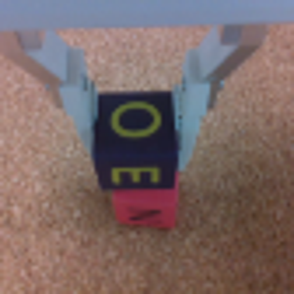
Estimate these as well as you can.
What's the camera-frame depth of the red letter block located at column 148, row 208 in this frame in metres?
0.203
